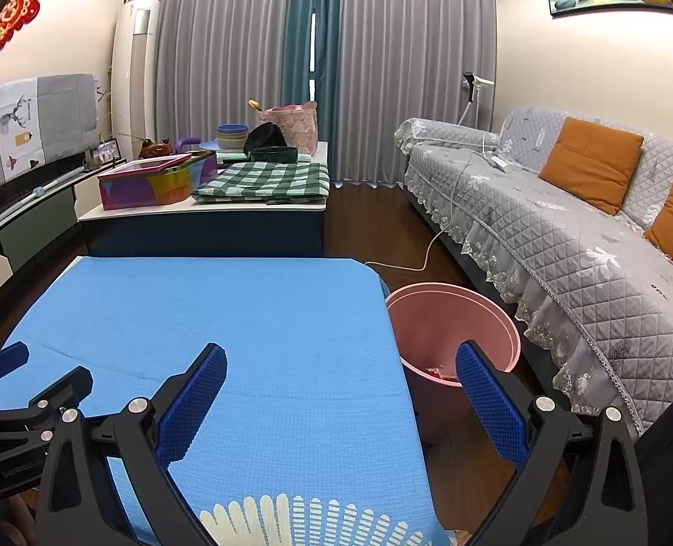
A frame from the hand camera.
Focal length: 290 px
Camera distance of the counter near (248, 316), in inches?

approx. 15.2 inches

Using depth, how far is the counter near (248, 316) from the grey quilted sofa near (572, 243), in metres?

approx. 0.649 metres

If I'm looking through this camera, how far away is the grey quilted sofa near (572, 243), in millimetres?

approx. 456 millimetres

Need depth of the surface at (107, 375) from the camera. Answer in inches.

approx. 10.2 inches

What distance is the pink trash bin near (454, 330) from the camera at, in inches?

approx. 21.6 inches

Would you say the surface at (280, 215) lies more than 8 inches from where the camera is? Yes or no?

yes

